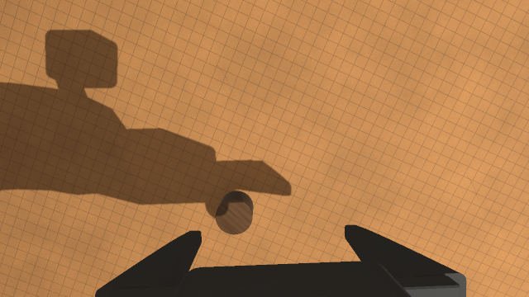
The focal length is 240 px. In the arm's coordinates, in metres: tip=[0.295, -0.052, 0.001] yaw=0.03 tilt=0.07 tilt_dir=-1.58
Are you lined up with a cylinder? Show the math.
Cylinder: pixel (235, 213)
Going straight down, the gripper lands at: (269, 200)
Offset right in the picture ≈ -0.027 m
Offset up in the picture ≈ -0.001 m
Picture right, in the arm's axes = (cos(yaw), sin(yaw)) = (cos(0.03), sin(0.03)) = (1.000, 0.030)
Picture up, in the arm's axes = (-sin(yaw), cos(yaw)) = (-0.030, 1.000)
Move = offset right × picture right + offset up × picture up = -0.027 × (1.000, 0.030) + (-0.001) × (-0.030, 1.000) = (-0.027, -0.002) m
Target = tip + move = (0.295, -0.052) + (-0.027, -0.002) = (0.268, -0.054) m
Distance to move = √((-0.027)² + (-0.002)²) = 0.027 m
Lined up (within 0.02 m)? 0.027 ≥ 0.02, so no
